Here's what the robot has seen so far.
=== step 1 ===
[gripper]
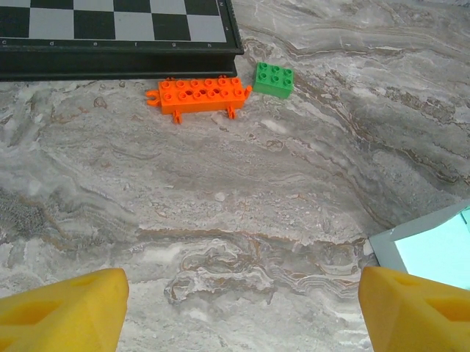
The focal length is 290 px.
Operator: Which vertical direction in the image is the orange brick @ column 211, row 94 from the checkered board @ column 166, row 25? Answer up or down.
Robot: Down
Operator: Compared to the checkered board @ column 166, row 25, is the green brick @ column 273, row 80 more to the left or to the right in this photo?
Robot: Right
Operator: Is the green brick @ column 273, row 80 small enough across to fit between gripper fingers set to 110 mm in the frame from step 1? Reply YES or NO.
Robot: YES
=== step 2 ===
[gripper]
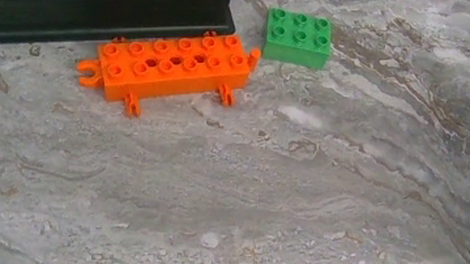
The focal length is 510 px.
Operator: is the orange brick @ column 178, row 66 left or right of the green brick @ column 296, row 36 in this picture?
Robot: Left
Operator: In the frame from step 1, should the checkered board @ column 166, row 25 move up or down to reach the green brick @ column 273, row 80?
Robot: Down
